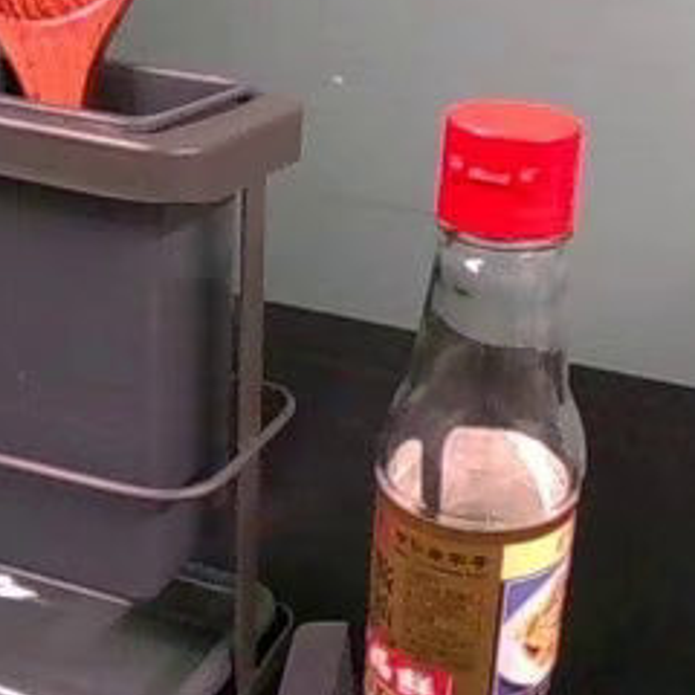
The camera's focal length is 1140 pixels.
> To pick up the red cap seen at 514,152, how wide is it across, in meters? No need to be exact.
Something like 0.03 meters.
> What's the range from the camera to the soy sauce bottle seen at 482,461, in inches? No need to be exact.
Depth: 10 inches.
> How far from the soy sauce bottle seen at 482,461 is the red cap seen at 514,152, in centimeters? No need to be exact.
The distance is about 7 centimeters.
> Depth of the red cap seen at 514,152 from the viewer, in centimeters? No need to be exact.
The red cap seen at 514,152 sits about 22 centimeters away.
